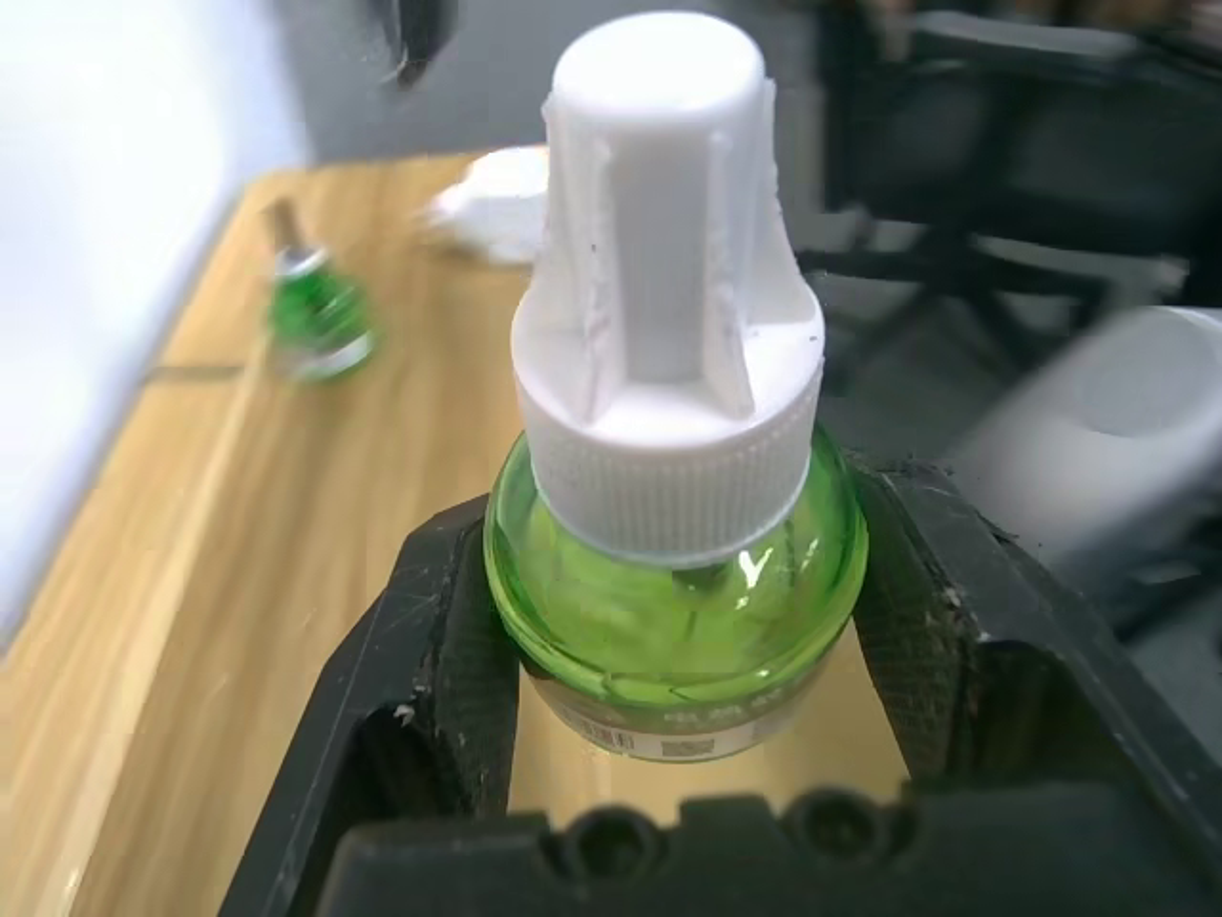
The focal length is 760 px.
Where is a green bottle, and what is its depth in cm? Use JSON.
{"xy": [676, 533], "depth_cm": 6.6}
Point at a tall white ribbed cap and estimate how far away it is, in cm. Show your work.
Location: (669, 323)
Endpoints: (535, 269), (820, 310)
Span in the image = √((820 − 535)² + (310 − 269)²) = 288 px
True span ≈ 2.5 cm
Depth = focal length × true span / span in the image = 760 × 2.5 / 288 = 6.6 cm
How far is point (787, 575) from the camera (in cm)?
7.4
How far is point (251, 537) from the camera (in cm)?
29.7
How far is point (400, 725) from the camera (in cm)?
6.3
